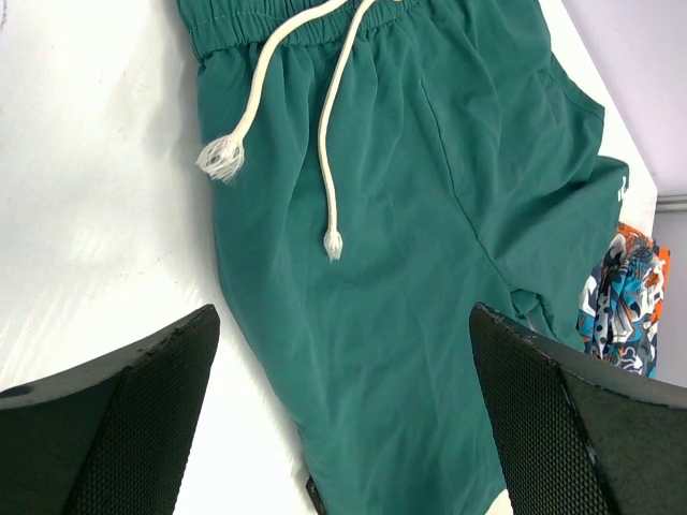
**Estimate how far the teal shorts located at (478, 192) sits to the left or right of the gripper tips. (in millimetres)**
right 117 millimetres

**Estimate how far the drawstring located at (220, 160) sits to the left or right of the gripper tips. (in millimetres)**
left 54 millimetres

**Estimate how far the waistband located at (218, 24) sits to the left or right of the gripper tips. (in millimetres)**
left 60 millimetres

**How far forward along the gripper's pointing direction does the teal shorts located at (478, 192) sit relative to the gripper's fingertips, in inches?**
7.4 inches

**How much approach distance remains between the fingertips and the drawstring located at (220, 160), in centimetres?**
7.4 centimetres

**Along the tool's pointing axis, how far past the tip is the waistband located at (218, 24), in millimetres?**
138 millimetres

